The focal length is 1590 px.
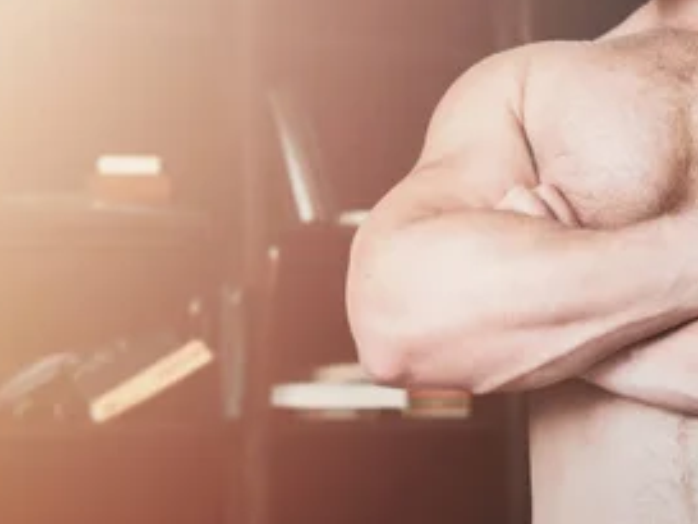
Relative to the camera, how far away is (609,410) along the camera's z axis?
5.48 feet

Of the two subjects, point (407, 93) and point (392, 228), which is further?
point (407, 93)

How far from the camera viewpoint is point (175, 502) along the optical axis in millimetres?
2771

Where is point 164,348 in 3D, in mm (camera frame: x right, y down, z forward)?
(-295, 139, 2547)

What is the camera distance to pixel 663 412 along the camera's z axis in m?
1.63

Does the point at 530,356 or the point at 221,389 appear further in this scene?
the point at 221,389

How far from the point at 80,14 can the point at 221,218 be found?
41 cm

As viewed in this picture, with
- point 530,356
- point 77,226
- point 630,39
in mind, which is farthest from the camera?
point 77,226

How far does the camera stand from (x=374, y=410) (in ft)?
8.82

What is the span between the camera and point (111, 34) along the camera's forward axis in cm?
258

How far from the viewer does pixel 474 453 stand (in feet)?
9.56

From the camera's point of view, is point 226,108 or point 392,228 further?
point 226,108

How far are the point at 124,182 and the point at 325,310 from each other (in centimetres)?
43

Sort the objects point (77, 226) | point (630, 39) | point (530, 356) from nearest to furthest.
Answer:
point (530, 356) < point (630, 39) < point (77, 226)

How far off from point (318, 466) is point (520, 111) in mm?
1116

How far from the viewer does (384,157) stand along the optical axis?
2930mm

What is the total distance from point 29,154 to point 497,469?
101cm

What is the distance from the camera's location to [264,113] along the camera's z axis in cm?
264

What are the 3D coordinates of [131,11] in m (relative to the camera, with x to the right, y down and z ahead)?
(-0.37, -0.42, 2.66)

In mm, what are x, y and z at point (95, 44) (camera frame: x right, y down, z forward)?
(-425, -365, 2651)

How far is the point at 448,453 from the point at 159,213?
2.39ft

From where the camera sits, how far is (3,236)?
255cm

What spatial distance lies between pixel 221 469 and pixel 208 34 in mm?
749
